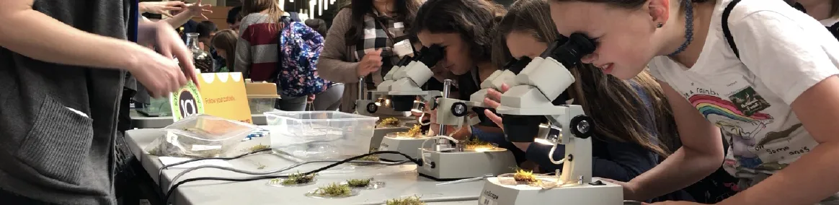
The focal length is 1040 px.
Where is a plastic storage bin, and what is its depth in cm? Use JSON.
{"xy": [320, 133], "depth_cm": 271.1}
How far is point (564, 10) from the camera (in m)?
1.943
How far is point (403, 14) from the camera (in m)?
3.429
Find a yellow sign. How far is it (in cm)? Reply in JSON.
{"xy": [213, 97], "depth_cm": 313.3}
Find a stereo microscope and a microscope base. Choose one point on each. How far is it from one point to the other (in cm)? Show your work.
Stereo microscope: pixel (409, 100), depth ≈ 265.9 cm
Microscope base: pixel (466, 164), depth ≈ 239.9 cm
Difference in the image plane ≈ 20.0 cm
Depth difference = 265.9 − 239.9 = 26.0 cm
Total distance = √(difference in the image plane² + depth difference²) = √(20.0² + 26.0²) = 32.8 cm
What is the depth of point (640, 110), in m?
2.436
